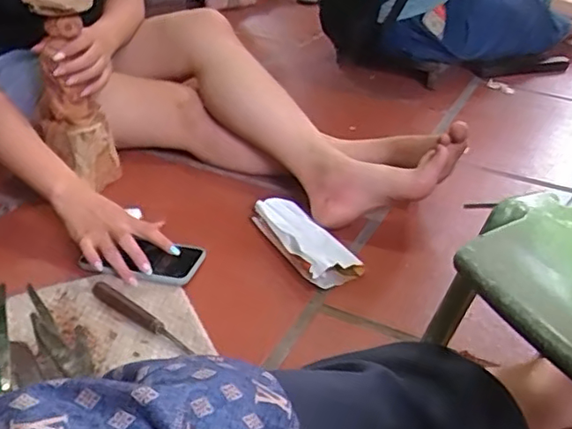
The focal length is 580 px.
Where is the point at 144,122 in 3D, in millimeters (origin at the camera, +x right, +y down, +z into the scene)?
(-248, -162, 1050)

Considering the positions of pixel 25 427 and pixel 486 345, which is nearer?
pixel 25 427

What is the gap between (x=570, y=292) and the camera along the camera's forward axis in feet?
1.255

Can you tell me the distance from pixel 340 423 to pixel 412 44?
1.108 m

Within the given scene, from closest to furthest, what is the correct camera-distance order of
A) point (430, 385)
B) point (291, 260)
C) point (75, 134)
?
point (430, 385) → point (291, 260) → point (75, 134)

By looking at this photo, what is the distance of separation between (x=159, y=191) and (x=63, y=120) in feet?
0.668

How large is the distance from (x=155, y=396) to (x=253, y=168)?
70.9 centimetres

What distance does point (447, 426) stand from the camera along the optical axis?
455 millimetres

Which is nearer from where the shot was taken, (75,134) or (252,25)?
(75,134)

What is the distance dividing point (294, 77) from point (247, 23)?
0.412 m

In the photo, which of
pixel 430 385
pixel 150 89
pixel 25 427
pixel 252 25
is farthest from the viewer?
pixel 252 25

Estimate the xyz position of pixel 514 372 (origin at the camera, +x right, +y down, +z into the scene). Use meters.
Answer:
(0.223, 0.154, 0.553)

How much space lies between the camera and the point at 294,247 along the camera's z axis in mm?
829

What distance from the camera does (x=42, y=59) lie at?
0.862m

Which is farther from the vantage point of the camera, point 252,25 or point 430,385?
point 252,25

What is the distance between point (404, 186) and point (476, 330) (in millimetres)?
232

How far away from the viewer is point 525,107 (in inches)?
52.07

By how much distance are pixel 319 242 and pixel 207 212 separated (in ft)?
0.739

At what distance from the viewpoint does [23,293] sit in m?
0.755

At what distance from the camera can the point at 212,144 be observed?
3.358ft

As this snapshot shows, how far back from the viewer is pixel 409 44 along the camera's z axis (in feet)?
4.399

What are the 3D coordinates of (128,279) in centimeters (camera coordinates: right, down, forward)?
(-20.5, 8.6, 77.6)

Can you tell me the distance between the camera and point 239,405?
1.169 ft
